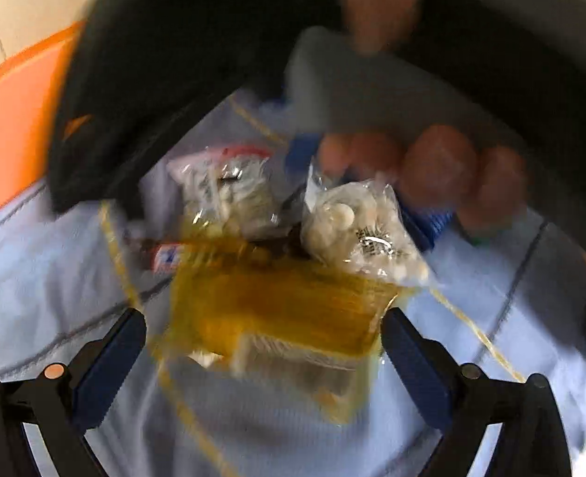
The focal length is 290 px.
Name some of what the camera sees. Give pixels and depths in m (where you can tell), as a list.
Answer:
- brown bar (164, 252)
- orange box (5, 120)
- blue cloth (33, 278): 0.142 m
- yellow packet (279, 311)

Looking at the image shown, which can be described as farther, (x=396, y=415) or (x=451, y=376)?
(x=396, y=415)

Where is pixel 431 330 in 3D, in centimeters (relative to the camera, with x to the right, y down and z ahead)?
(9.0, 5.8, 16.1)

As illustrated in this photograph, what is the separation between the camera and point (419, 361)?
0.259 ft

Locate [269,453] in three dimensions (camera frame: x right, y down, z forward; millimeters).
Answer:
(-9, 114, 120)

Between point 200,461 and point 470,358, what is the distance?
0.173 m

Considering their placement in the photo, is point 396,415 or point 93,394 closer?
point 93,394

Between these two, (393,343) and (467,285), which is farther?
(467,285)

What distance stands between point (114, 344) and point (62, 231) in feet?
0.511

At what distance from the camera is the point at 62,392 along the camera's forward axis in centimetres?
5.0

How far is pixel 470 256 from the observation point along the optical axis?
0.195 metres

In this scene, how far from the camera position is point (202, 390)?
0.136 metres

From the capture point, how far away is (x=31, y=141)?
0.501ft

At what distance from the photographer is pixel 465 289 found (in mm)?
179

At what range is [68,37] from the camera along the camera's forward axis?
12.2 cm

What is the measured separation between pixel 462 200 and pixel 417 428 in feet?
0.459

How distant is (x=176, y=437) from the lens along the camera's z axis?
0.119m

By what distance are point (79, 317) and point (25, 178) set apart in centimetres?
14.9
